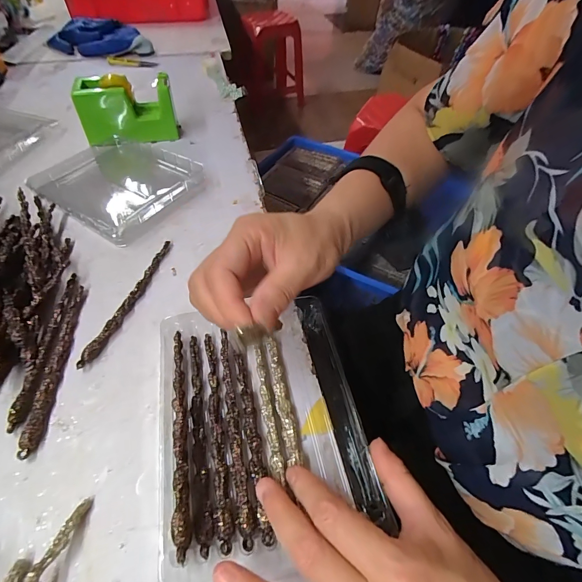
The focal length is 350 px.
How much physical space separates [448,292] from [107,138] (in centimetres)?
49.7

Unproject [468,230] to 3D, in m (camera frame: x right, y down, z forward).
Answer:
(0.110, -0.039, 0.230)

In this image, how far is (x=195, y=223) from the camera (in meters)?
0.40

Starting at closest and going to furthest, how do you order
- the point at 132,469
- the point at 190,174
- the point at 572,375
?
the point at 572,375 → the point at 132,469 → the point at 190,174

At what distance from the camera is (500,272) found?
0.678 feet

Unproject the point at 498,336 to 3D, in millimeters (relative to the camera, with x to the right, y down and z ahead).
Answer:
(116, 25, 211)

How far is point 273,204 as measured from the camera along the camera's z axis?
0.90m

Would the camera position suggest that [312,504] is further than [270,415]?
No

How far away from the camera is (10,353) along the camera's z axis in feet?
0.87

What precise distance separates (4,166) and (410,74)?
1.35 meters

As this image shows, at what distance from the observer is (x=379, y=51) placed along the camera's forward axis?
2308 mm

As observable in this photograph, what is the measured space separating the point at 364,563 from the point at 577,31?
0.31 meters

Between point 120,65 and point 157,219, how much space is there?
48.6 cm

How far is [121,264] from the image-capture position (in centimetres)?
35.2

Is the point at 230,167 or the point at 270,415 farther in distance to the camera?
the point at 230,167

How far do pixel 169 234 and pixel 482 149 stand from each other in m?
0.32

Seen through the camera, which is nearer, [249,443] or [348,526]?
[348,526]

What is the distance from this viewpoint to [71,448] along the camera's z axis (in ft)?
0.80

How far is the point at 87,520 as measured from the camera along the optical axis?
0.713 ft

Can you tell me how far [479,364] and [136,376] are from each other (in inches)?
10.20

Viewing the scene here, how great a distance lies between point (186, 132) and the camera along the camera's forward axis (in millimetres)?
527

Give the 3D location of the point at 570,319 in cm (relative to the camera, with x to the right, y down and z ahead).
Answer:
(13.4, 1.3, 18.2)

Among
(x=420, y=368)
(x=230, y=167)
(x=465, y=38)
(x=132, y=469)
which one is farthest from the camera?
(x=465, y=38)
